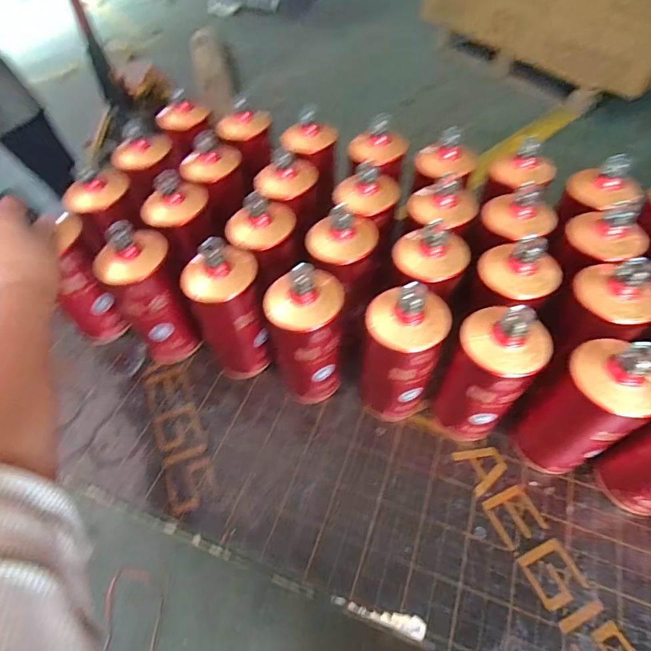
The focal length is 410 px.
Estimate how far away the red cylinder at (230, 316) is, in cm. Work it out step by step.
Endpoints: (214, 236), (234, 379)
True size: about 17.9 cm
Size in pixels = sqrt((234 - 214)^2 + (379 - 236)^2) = 144 px
Depth = focal length * true size / size in pixels = 410 * 17.9 / 144 = 51.0 cm
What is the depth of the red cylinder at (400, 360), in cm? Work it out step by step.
Endpoints: (423, 284), (373, 413)
True size: about 15.7 cm
Size in pixels = sqrt((423 - 373)^2 + (413 - 284)^2) = 138 px
Depth = focal length * true size / size in pixels = 410 * 15.7 / 138 = 46.6 cm
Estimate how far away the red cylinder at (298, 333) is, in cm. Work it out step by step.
Endpoints: (308, 263), (299, 401)
True size: about 16.4 cm
Size in pixels = sqrt((308 - 299)^2 + (401 - 263)^2) = 138 px
Depth = focal length * true size / size in pixels = 410 * 16.4 / 138 = 48.7 cm
